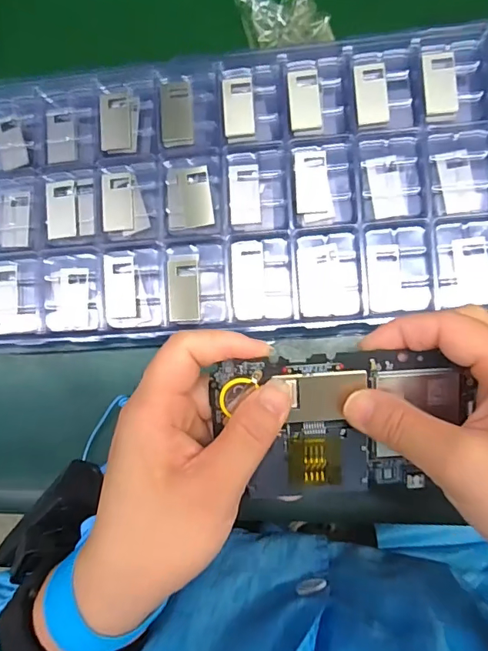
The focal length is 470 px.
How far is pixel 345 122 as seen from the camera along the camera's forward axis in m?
0.33

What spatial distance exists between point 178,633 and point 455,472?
0.16m

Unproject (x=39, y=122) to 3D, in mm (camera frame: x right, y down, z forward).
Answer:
(-157, -156, 360)

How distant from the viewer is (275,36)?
14.43 inches

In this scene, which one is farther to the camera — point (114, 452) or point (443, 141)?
point (443, 141)

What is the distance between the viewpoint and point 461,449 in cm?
17.1

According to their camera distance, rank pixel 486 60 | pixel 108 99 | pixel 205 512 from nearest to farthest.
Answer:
1. pixel 205 512
2. pixel 486 60
3. pixel 108 99

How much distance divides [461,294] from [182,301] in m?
0.19

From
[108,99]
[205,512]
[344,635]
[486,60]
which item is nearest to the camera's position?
[205,512]

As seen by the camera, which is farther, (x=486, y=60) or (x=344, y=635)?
(x=486, y=60)

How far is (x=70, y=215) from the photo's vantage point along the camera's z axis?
13.87 inches

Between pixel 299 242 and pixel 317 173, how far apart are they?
5.2 centimetres

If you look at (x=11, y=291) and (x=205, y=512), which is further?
(x=11, y=291)

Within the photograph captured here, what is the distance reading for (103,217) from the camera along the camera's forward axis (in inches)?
13.54

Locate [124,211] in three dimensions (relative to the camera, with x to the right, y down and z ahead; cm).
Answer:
(-8.8, -8.4, 34.5)

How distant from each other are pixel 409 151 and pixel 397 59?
0.07 m

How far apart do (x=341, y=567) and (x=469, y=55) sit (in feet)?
1.20

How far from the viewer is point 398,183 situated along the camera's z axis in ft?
1.07

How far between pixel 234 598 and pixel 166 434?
5.74 inches

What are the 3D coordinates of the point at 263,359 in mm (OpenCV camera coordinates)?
(9, 16, 213)

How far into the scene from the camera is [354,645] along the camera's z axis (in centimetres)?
23.0

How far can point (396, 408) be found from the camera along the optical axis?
19.7cm

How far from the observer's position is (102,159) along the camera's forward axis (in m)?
0.35
